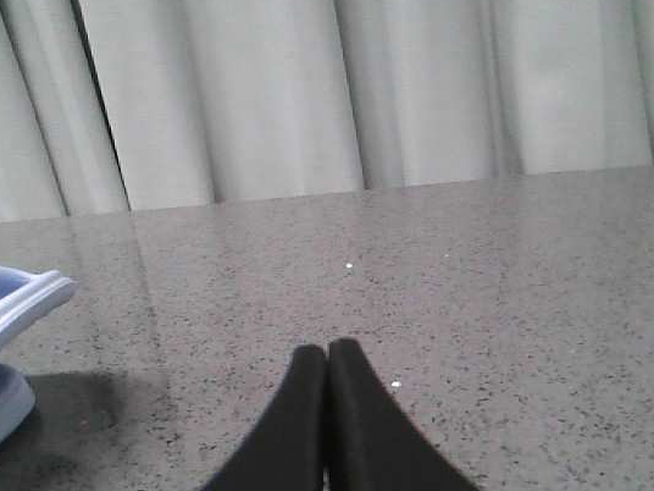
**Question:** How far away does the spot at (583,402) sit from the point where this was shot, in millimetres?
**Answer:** Approximately 271 mm

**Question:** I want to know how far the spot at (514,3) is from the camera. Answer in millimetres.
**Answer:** Approximately 581 mm

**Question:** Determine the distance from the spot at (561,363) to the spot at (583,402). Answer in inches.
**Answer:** Approximately 1.3 in

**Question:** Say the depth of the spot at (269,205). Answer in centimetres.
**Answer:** Approximately 63.0 cm

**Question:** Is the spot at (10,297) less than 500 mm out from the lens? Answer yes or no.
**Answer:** Yes

